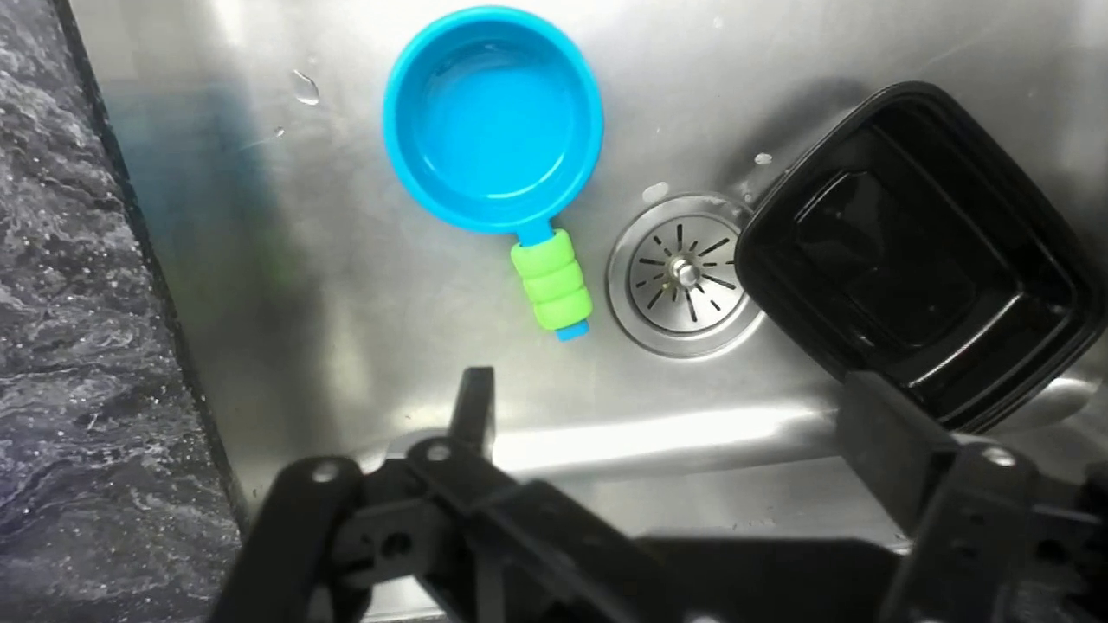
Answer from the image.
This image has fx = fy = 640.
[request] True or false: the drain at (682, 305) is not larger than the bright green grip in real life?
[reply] False.
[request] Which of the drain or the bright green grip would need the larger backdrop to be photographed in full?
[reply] The drain.
